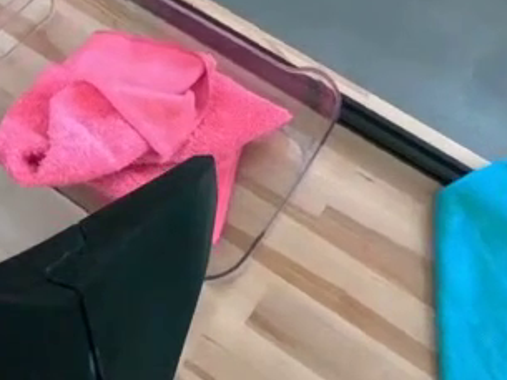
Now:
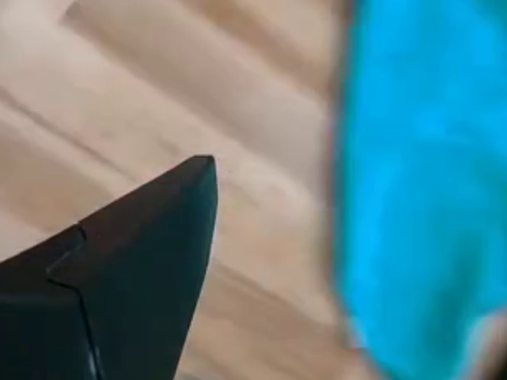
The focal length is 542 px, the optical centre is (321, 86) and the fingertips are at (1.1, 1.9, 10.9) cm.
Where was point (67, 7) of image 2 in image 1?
[249, 314]
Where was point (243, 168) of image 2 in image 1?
out of view
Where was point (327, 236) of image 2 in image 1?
out of view
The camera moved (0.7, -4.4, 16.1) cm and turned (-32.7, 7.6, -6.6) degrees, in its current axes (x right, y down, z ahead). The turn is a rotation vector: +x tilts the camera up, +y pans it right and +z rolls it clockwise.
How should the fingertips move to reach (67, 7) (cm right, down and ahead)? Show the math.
In image 1: (249, 314)
Lens distortion: small
With the camera's turn undone = (249, 314) rotated by (32.7, -7.6, 6.6) degrees = (172, -20)
Shift in x = 172 - 67 = 105 px
Pixels from centre = 172 - 321 = -149 px
Depth = (focal length * move right - pixels from centre * move ahead) / shift = (542 * 0.7 - (-149) * 16.1) / 105 = (379.4 - (-2398.9)) / 105 = 2778.3 / 105 = 26.5 cm
Right of the camera = (x - centre x) * depth / focal length = (67 - 321) * 26.5 / 542 = -12.4 cm
Down from the camera = (y - centre y) * depth / focal length = (7 - 86) * 26.5 / 542 = -3.9 cm
Offset = (right, down, depth) - fingertips = (-12.4, -3.9, 26.5) - (1.1, 1.9, 10.9) = (-13.5, -5.8, 15.6) cm
Between the fingers? no
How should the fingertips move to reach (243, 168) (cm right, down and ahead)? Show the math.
In image 1: out of view, so can't triangulate
Depth by eye ≈ 29.3 cm
Right of the camera = (x - centre x) * depth / focal length = (243 - 321) * 29.3 / 542 = -4.2 cm
Down from the camera = (y - centre y) * depth / focal length = (168 - 86) * 29.3 / 542 = 4.4 cm
Offset = (right, down, depth) - fingertips = (-4.2, 4.4, 29.3) - (1.1, 1.9, 10.9) = (-5.3, 2.5, 18.4) cm
Between the fingers? no
